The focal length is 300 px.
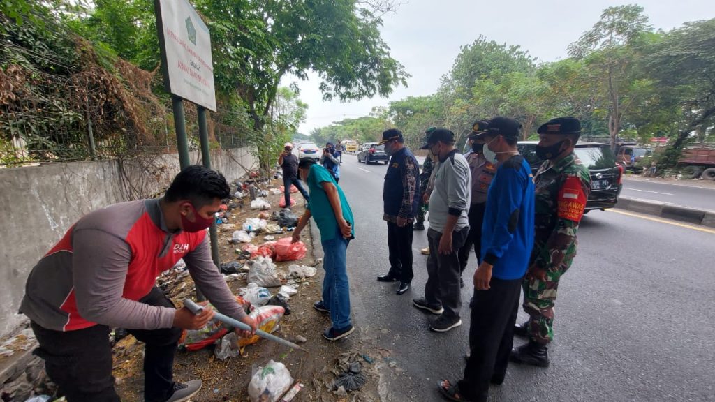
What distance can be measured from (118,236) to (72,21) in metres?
7.08

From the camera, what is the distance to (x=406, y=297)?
128 inches

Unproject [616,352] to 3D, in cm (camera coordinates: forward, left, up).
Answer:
(235, -205, -120)

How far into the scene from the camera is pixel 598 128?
24531 millimetres

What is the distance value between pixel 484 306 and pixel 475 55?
35442 mm

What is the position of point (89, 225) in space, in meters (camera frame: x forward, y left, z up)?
(1.21, 1.10, -0.10)

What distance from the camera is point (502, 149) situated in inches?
71.0

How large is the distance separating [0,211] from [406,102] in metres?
39.7

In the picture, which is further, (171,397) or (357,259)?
(357,259)

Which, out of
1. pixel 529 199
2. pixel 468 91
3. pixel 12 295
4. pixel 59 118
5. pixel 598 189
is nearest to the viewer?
pixel 529 199

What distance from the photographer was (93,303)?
1199 mm

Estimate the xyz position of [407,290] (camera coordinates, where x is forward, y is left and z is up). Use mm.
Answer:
(3379, -569, -1023)

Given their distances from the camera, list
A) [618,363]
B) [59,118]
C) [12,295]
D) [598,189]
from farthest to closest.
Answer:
[598,189], [59,118], [12,295], [618,363]

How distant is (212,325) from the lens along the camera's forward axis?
2.39m

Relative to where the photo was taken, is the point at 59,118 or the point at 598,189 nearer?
the point at 59,118

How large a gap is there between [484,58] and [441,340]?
34.9m

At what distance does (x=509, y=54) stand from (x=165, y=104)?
1383 inches

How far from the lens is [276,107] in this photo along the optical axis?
704 inches

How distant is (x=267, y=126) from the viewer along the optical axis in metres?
10.8

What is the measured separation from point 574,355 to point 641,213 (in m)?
6.71

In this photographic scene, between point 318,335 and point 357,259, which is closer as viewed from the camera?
point 318,335

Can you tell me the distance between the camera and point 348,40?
11.5 metres

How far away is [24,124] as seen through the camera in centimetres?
302
